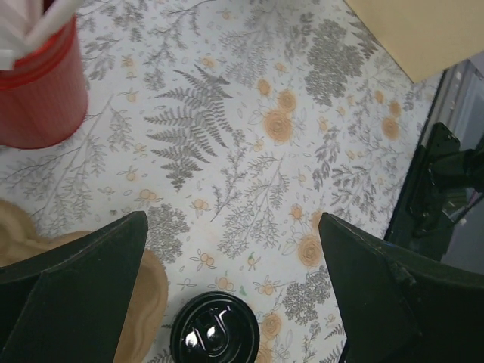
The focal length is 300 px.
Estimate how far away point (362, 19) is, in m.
0.498
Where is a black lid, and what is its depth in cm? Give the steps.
Location: (215, 328)
Endpoints: (172, 327), (258, 327)
Size in pixels = 258 - 172 = 86 px
Physical size ~ 8.8 cm
Depth = focal length * physical size / size in pixels = 300 * 8.8 / 86 = 30.7 cm
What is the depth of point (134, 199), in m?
0.313
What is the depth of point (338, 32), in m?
0.475
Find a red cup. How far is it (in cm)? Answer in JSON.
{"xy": [42, 92], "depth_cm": 19.2}
